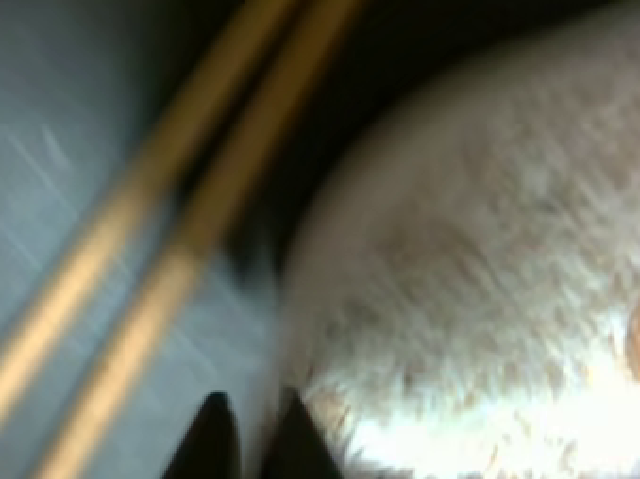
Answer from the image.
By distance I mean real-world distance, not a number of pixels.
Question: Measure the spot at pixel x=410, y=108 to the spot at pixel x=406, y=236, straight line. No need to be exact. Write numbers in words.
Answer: two centimetres

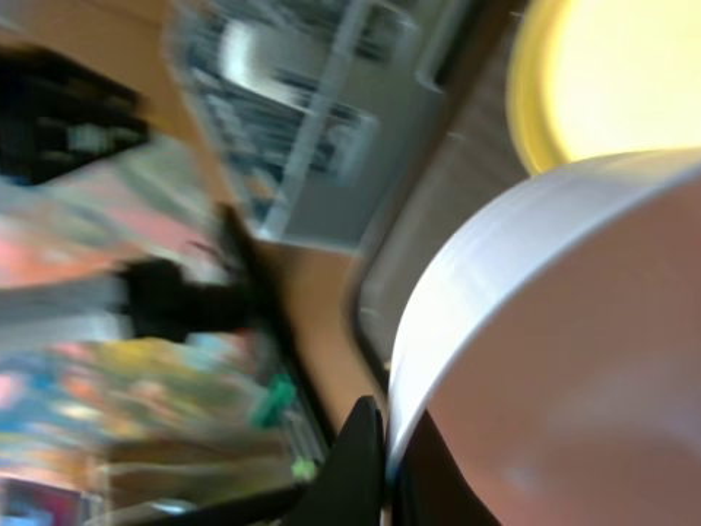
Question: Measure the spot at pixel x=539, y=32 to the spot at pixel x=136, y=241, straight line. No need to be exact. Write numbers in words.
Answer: one hundred eight centimetres

